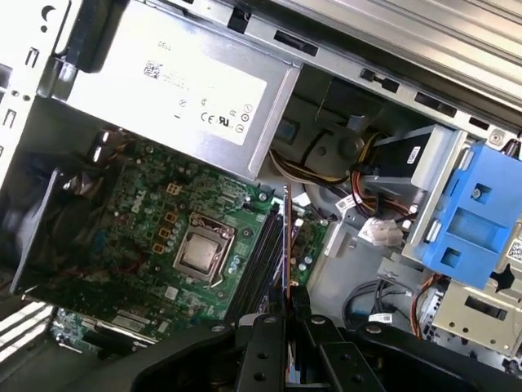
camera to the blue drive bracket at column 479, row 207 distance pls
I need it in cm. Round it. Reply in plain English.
The blue drive bracket at column 479, row 207 appears at a camera distance of 20 cm.
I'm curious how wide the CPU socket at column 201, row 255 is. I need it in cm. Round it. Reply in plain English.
A gripper closing on the CPU socket at column 201, row 255 needs an opening of about 5 cm.
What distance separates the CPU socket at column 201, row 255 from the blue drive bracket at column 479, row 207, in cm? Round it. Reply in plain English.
Going straight from the CPU socket at column 201, row 255 to the blue drive bracket at column 479, row 207 covers 26 cm.
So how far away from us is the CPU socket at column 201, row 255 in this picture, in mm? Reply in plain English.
Measured from the camera, the CPU socket at column 201, row 255 is 349 mm away.
